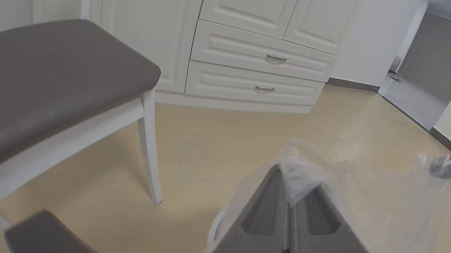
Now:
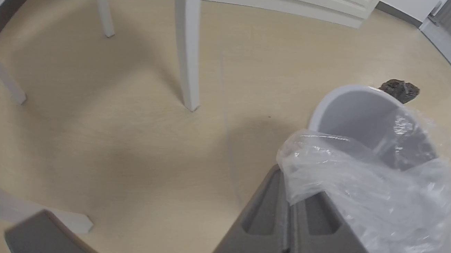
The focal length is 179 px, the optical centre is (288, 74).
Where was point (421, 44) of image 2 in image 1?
[382, 110]
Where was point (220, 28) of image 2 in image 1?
[181, 132]
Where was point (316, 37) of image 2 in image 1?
[265, 131]
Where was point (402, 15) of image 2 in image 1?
[359, 85]
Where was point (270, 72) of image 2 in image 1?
[221, 170]
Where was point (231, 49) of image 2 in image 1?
[189, 152]
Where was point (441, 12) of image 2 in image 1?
[403, 66]
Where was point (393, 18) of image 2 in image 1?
[350, 90]
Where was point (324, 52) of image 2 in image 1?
[271, 145]
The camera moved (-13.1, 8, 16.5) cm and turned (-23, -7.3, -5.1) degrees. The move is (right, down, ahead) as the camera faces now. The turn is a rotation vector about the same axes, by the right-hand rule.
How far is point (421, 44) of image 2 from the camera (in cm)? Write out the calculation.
In image 1: (382, 110)
Lens distortion: too large to triangulate
Estimated depth ≈ 153.8 cm
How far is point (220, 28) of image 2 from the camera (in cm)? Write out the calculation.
In image 1: (181, 132)
Lens distortion: too large to triangulate
Estimated depth ≈ 58.9 cm
